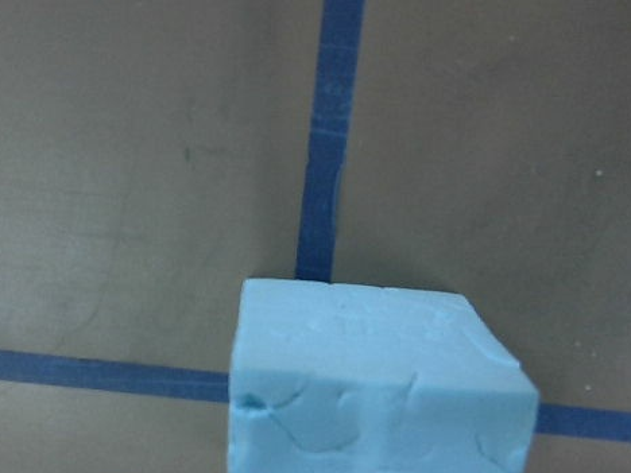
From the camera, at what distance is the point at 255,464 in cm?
12.2

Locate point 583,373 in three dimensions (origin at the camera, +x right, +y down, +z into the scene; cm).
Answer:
(7.8, 4.0, 18.6)

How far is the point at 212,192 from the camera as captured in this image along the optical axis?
17.0cm

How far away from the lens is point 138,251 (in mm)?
173

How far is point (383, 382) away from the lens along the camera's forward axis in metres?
0.121

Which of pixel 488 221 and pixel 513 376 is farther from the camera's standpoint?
pixel 488 221

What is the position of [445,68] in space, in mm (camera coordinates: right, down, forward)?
(33, -42, 164)

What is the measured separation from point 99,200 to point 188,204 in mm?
24

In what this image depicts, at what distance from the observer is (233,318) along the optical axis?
0.179 metres

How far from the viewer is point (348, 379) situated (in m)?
0.120

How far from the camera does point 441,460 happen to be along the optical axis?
12.4 centimetres

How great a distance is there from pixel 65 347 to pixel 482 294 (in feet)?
0.399

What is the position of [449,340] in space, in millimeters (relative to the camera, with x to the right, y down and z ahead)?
(30, 24, 144)

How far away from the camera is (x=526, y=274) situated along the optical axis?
0.178 m

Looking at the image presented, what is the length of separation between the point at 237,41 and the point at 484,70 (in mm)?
63

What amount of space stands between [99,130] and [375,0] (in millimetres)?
78

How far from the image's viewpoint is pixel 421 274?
6.97 inches

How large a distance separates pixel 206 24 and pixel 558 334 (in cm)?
12.9

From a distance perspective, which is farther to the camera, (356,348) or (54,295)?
(54,295)

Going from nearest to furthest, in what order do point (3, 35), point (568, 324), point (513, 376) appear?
1. point (513, 376)
2. point (3, 35)
3. point (568, 324)

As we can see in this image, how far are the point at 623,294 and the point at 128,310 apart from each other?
140mm

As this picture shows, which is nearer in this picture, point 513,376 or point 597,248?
point 513,376

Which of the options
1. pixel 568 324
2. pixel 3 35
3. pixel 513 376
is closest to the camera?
pixel 513 376
